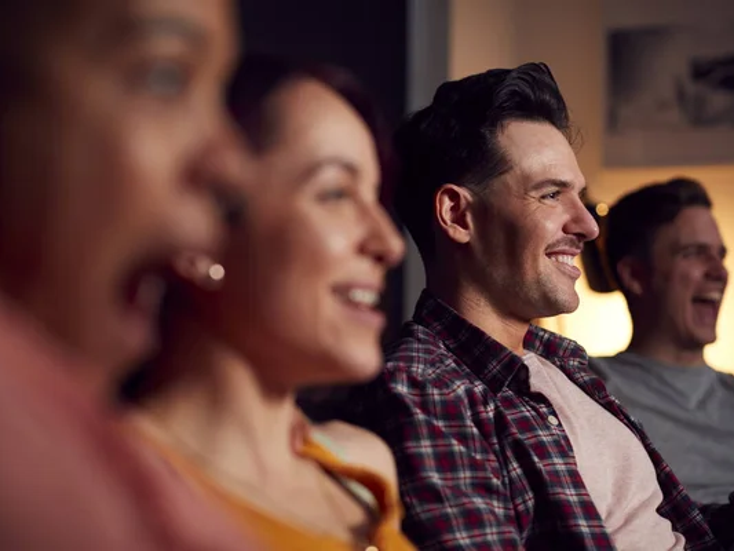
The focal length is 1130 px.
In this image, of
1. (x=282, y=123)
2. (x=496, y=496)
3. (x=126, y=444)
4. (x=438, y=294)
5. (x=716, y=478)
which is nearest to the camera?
(x=126, y=444)

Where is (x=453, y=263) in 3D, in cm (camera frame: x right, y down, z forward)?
(11, -1, 138)

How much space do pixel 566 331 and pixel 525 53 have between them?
2.23ft

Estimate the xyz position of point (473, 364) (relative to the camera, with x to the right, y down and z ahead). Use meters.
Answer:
(0.12, 0.10, 1.27)

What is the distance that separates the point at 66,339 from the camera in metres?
0.37

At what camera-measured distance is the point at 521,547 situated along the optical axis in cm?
107

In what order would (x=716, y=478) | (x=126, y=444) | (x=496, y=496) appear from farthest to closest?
(x=716, y=478) → (x=496, y=496) → (x=126, y=444)

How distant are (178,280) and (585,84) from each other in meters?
2.21

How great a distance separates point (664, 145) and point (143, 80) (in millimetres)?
2448

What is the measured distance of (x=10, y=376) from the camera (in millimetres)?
307

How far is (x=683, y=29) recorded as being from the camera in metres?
2.68

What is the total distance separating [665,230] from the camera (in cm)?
211

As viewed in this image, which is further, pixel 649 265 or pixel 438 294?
pixel 649 265

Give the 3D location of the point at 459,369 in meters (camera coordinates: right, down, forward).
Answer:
(0.10, 0.10, 1.25)

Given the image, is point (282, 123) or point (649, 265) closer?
point (282, 123)

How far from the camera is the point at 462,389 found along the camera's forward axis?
118cm

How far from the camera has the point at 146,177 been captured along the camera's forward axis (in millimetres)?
365

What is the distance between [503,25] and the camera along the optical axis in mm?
2241

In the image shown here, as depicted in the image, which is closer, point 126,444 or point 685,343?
point 126,444

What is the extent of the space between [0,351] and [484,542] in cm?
80

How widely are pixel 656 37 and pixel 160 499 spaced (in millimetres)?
2555

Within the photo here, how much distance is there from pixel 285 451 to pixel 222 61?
0.34 metres

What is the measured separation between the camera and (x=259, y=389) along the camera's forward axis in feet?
2.10
